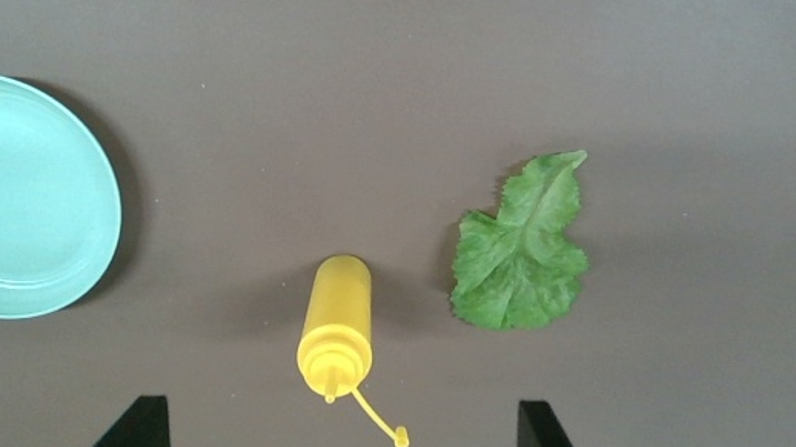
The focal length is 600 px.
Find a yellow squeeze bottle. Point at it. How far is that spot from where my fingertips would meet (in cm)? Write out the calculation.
Where the fingertips would meet: at (349, 413), depth ≈ 16.4 cm
Yellow squeeze bottle: at (334, 355), depth ≈ 36.5 cm
Forward = object depth - fingertip depth = 36.5 - 16.4 = 20.1 cm
Right of the fingertips ≈ -2.2 cm
Down from the fingertips ≈ 3.7 cm
Straight-line distance = √(forward² + right² + down²) = √(20.1² + (-2.2)² + 3.7²) = 20.6 cm
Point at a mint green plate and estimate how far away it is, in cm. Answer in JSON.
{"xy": [6, 201], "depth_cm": 47.7}
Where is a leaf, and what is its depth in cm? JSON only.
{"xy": [515, 264], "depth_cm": 50.0}
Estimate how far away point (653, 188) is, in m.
0.497
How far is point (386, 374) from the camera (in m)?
0.536
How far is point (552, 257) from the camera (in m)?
0.486
